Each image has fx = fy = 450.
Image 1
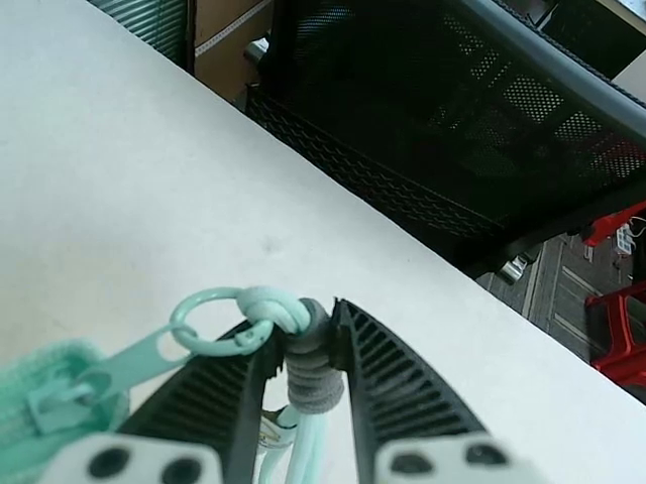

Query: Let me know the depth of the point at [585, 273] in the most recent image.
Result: 1579mm
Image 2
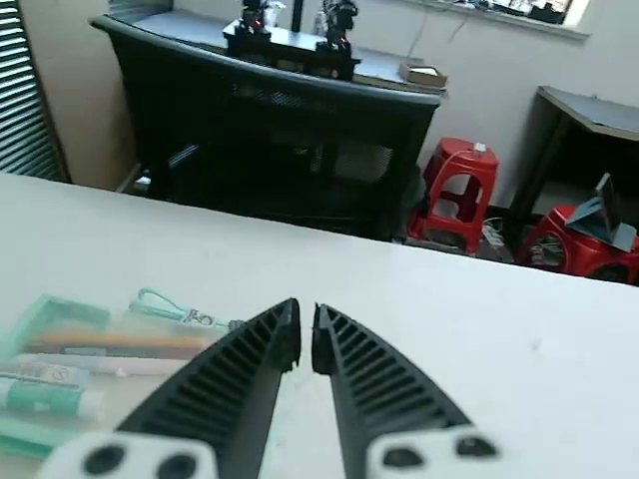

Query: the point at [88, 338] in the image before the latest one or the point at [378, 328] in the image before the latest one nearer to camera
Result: The point at [378, 328] in the image before the latest one
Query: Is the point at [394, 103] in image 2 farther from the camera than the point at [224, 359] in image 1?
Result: Yep
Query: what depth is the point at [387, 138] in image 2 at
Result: 652mm
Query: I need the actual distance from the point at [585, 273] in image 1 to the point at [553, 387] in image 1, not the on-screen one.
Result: 1363mm
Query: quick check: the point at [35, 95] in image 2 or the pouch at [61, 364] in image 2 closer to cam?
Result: The pouch at [61, 364] in image 2
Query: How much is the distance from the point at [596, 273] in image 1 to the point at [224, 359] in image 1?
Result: 1767mm
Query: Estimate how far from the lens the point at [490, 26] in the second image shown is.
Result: 1928mm
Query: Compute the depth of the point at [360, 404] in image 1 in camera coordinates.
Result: 95mm
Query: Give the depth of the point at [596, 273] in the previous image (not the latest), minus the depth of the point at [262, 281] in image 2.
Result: 1133mm
